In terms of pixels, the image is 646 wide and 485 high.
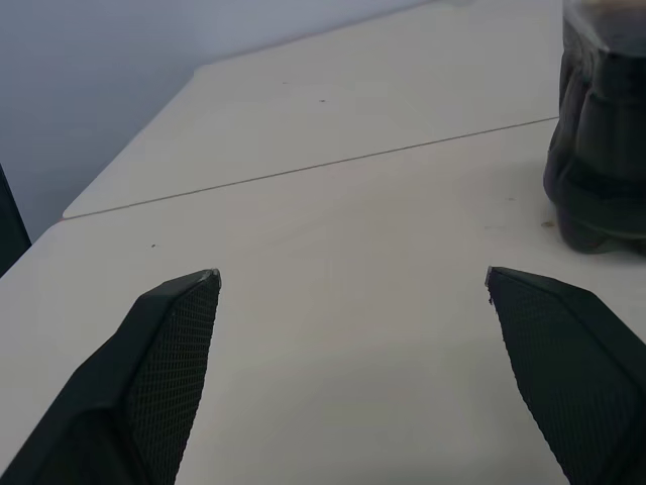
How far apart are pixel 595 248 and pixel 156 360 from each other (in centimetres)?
16.1

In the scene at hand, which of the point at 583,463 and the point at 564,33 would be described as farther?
the point at 564,33

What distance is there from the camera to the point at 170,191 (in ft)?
1.035

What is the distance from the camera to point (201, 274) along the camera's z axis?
9.5 cm

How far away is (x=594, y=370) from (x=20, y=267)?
0.355 metres

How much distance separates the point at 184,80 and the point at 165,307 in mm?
657

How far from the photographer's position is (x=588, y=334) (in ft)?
0.211

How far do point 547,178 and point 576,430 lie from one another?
0.113 meters

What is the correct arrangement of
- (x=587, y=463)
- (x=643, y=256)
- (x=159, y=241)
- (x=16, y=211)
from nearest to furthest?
(x=587, y=463) < (x=643, y=256) < (x=159, y=241) < (x=16, y=211)

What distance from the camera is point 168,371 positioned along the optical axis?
0.223 feet

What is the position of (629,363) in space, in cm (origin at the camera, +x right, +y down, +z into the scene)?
(4.6, 1.8, 5.9)

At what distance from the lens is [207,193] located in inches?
11.50

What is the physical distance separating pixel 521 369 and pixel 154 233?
0.245 meters

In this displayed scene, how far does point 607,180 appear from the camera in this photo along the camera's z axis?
0.436 feet

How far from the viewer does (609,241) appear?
159 mm

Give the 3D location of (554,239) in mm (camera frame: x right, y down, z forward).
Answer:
(98, -2, 166)

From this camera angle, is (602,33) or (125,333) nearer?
(125,333)

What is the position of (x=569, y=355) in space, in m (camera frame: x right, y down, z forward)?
(0.043, 0.020, 0.069)

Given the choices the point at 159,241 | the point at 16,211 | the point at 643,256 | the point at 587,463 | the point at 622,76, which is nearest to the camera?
the point at 587,463

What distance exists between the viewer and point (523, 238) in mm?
170

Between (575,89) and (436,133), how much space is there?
0.129 metres

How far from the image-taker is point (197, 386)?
8.3 centimetres
